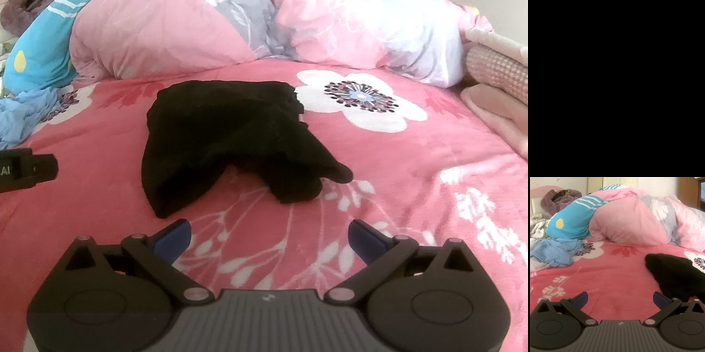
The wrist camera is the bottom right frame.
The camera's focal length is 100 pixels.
Along the camera's viewing axis, the blue pillow near column 571, row 224 is forty-four centimetres out.
Relative to the camera, the light blue garment near column 556, row 252 sits at a depth of thirty-three centimetres.
The nearer to the camera, of pixel column 681, row 287 and pixel column 575, row 271, is pixel column 681, row 287.
